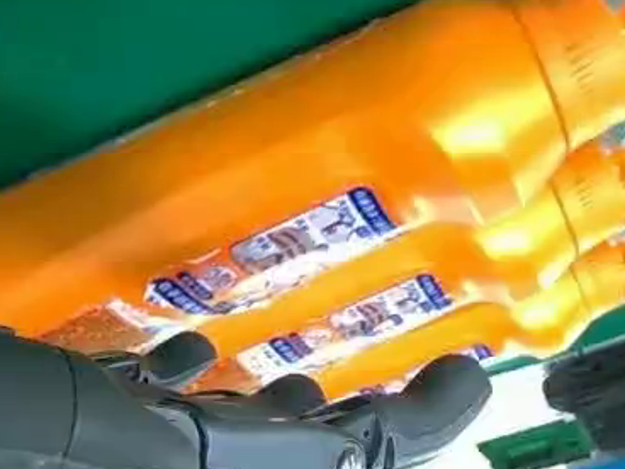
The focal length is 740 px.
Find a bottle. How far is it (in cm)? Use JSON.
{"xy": [415, 126], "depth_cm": 21.9}
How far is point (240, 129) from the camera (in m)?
0.233
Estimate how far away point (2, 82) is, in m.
0.234
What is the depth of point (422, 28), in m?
0.222
